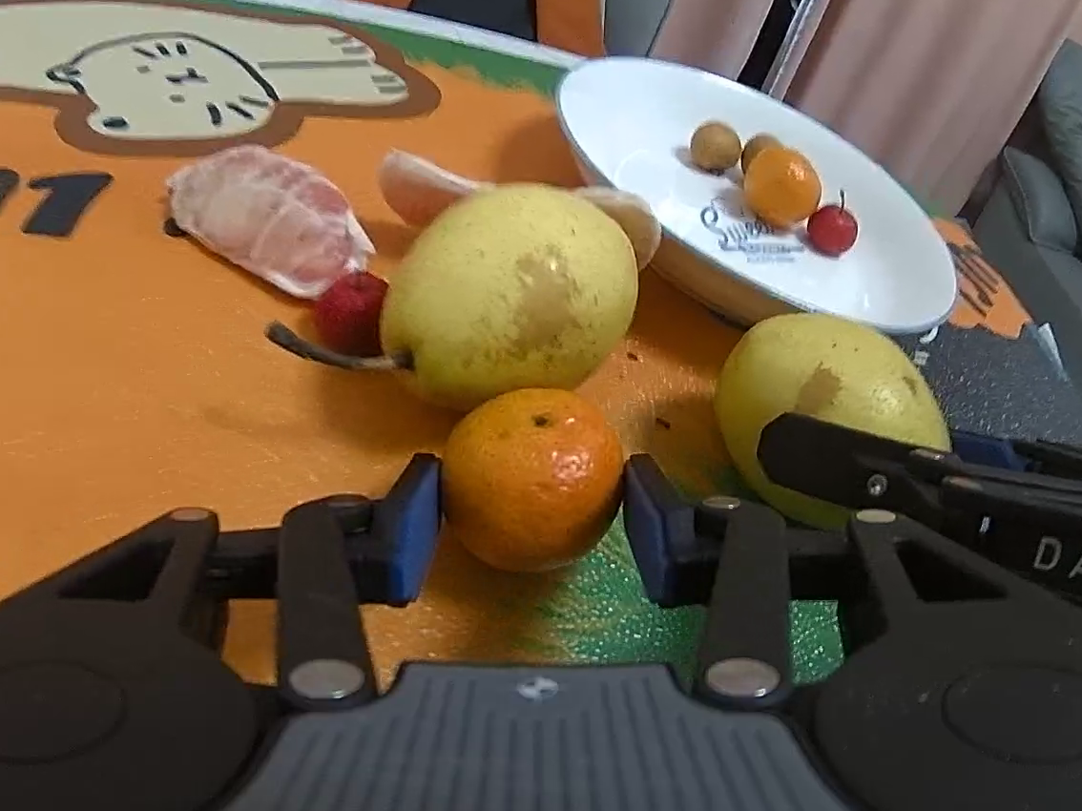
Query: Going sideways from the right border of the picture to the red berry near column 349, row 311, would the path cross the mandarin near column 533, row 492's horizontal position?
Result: yes
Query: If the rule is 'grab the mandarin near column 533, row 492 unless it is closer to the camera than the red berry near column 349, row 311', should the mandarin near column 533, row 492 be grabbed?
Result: no
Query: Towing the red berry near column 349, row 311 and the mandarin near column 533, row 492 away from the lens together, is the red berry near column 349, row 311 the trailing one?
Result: no
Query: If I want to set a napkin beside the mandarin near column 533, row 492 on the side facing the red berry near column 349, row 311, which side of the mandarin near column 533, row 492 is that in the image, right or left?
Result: left
